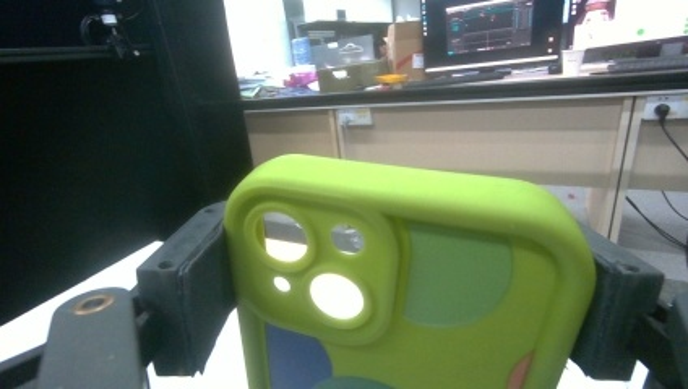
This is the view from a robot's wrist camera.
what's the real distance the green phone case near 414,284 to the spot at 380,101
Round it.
Just about 124 cm.
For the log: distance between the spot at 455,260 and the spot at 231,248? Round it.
5 cm
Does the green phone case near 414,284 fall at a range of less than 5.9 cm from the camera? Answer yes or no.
No
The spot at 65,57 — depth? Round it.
The depth is 114 cm.
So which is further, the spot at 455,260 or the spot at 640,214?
The spot at 640,214 is the farther one.
